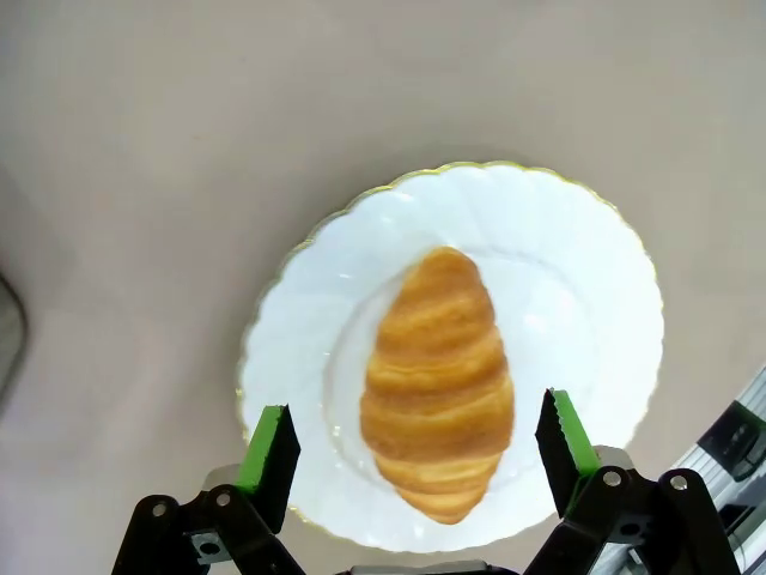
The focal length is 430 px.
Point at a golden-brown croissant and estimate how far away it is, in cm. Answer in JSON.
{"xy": [439, 381], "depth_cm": 16.8}
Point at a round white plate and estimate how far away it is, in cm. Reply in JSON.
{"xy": [575, 289], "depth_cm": 19.6}
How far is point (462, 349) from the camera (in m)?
0.17
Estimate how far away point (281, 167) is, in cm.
17.4
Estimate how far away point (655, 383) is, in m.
0.23
